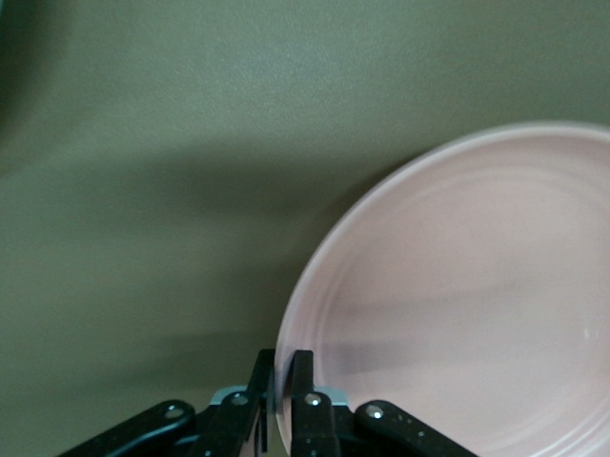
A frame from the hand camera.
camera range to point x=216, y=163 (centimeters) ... 14.2
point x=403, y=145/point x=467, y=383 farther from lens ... point x=467, y=383
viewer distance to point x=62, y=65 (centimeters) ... 13.0
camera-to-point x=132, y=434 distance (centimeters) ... 9.9
